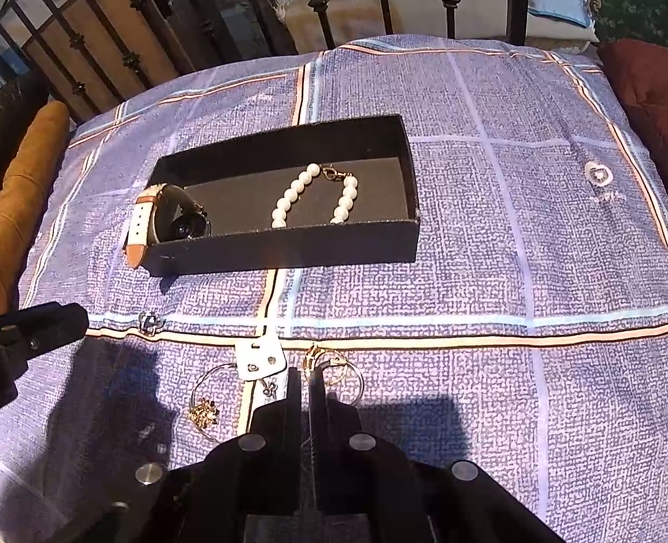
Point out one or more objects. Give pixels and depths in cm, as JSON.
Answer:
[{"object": "gold flower charm", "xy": [204, 410], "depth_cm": 17.5}, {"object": "white earring card", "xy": [261, 356], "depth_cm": 18.8}]

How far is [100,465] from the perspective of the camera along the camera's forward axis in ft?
0.509

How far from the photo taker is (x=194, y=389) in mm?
183

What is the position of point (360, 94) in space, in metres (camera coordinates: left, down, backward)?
(-0.029, -0.174, -0.292)

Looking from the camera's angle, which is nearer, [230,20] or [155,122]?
[155,122]

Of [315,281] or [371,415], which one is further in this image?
[315,281]

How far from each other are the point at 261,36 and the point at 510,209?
1763mm

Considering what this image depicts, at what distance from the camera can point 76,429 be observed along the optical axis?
0.170m

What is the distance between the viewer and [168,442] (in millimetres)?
165

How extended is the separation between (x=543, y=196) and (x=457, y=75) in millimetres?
166

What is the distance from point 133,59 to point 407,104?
67.3cm

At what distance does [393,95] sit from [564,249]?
0.205 meters

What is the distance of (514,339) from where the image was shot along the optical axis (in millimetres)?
166

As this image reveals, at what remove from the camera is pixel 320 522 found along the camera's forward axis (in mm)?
133

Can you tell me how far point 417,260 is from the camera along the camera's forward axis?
0.204 m

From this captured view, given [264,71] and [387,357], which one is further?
[264,71]

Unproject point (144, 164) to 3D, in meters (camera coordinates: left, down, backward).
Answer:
(0.203, -0.121, -0.304)

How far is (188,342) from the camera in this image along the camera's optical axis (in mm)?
200
